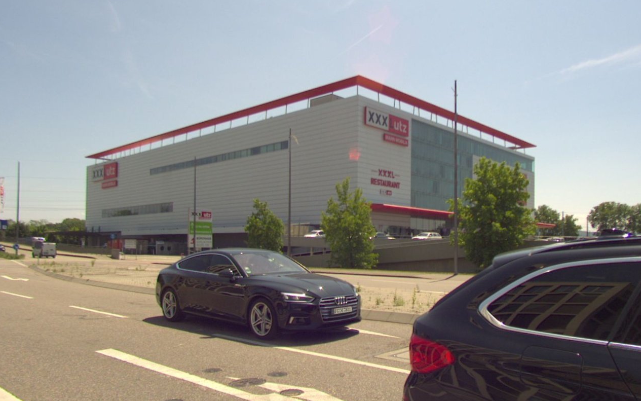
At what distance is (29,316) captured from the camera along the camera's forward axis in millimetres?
10689

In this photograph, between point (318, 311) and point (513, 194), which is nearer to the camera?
point (318, 311)

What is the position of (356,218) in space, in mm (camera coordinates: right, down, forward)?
(3060, 1496, 41826)

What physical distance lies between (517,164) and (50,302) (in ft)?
95.2

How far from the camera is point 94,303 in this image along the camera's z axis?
13.3m

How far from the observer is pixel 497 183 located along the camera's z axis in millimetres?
35077

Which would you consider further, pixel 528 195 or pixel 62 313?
pixel 528 195

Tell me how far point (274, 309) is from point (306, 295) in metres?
0.55

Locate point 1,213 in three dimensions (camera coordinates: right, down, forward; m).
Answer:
(-46.60, 1.95, 75.04)

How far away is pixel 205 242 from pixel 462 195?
32040 mm

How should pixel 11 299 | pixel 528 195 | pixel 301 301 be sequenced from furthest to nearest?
pixel 528 195 → pixel 11 299 → pixel 301 301

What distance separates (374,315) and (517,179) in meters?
26.7

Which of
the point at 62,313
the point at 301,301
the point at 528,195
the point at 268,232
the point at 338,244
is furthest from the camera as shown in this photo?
the point at 268,232

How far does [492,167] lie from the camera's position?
34.1 m

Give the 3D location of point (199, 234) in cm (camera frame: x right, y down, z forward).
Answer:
(-1337, 368, 5632)

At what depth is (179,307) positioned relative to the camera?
9.51 m

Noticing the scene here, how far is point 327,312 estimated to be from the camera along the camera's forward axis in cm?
746

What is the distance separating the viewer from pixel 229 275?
8266 millimetres

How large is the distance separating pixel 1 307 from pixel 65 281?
10.5m

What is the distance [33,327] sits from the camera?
9095 millimetres

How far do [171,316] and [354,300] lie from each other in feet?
12.6

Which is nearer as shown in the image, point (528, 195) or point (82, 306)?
point (82, 306)

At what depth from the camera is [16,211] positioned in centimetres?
6195
